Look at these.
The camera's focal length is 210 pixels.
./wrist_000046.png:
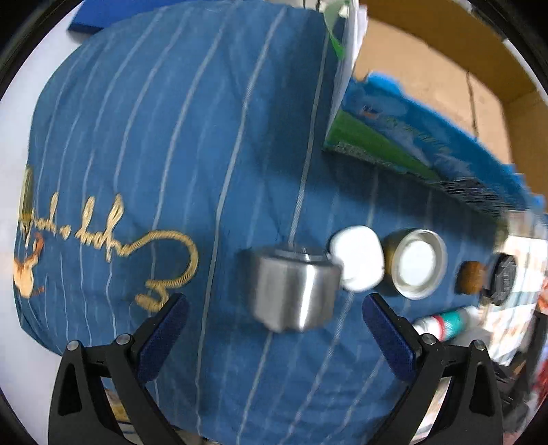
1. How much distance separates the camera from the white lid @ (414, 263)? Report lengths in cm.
13.0
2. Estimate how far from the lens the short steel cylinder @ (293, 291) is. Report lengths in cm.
11.1
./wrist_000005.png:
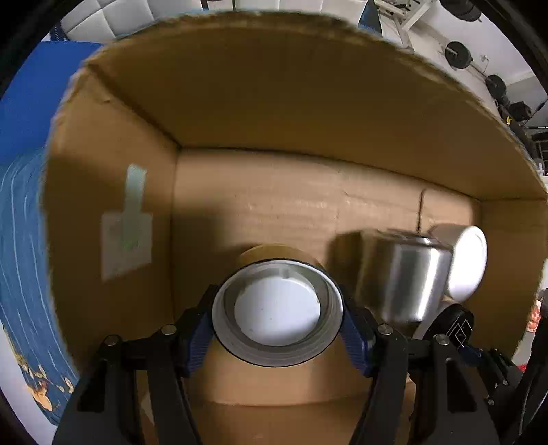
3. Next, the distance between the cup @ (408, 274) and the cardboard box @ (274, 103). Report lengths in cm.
10.8
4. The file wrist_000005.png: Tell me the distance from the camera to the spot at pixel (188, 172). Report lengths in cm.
13.4
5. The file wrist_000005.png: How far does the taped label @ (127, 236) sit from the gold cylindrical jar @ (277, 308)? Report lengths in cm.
8.3
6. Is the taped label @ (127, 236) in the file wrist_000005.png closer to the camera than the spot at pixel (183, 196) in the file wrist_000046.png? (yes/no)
Yes.
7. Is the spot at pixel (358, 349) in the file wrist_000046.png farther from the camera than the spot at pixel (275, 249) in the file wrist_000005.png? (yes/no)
Yes.
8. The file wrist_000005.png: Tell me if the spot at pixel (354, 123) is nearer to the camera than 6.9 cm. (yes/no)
No.
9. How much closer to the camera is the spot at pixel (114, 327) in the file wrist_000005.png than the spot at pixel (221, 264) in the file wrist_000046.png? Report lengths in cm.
8.4
